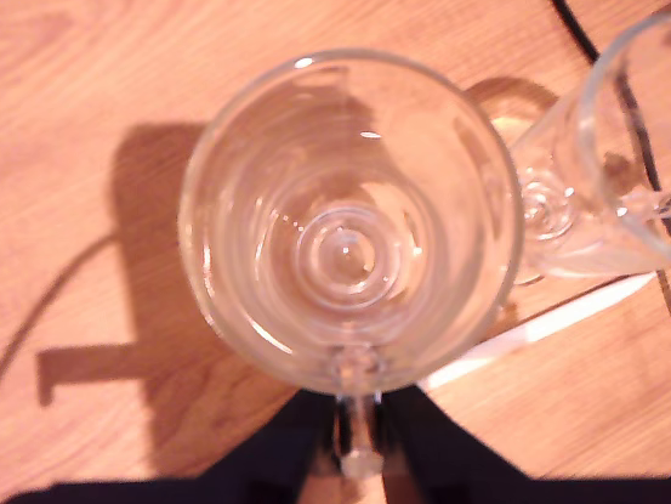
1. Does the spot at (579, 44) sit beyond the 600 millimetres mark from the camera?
Nope.
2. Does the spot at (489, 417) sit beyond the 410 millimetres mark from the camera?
Nope.
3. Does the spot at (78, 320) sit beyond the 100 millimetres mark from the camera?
Yep.
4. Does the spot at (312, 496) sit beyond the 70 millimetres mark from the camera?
Yep.
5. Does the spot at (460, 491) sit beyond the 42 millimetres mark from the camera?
Yep.
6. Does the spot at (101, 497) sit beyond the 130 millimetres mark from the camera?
Nope.
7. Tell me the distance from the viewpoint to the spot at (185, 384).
212 millimetres.
